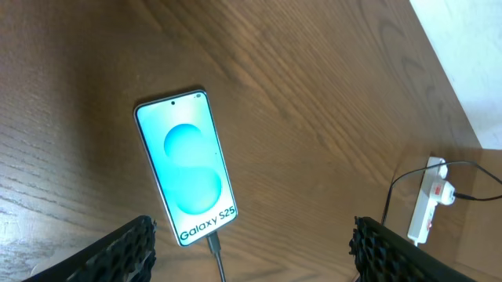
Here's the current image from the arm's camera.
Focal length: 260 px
Q1. Estimate the distance between the camera and the phone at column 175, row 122. Don't use digits.
A1. two hundred thirty-three millimetres

Q2. Is the gripper pointing at the phone tightly enough, meaning within 36 millimetres? (Y/N)
A2. N

